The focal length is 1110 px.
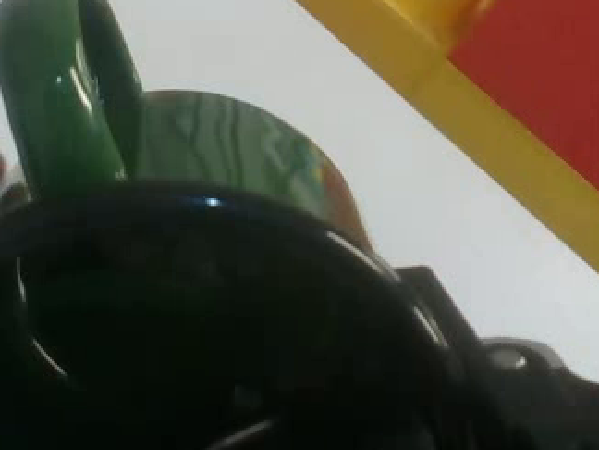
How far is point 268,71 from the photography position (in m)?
0.585

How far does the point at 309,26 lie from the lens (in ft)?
2.068

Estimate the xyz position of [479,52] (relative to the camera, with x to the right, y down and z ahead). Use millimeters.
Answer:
(139, -134, 876)

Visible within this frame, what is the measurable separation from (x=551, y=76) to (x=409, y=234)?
1.133ft

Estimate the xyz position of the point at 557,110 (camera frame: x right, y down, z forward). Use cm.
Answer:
(19.4, -8.8, 86.5)

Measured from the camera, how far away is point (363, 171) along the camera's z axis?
572 mm

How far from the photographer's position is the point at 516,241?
602 millimetres

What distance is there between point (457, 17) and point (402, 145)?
340 mm

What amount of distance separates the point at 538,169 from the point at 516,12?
12.5 cm

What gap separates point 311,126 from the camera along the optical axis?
0.576 metres

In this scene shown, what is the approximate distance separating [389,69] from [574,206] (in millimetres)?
180

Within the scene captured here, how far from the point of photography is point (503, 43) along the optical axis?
86.4 cm

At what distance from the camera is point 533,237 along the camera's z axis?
611 mm

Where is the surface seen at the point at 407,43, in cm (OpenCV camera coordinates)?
(8.7, -14.6, 90.3)

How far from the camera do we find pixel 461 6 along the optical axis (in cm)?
91.5

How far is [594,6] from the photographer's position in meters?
0.821
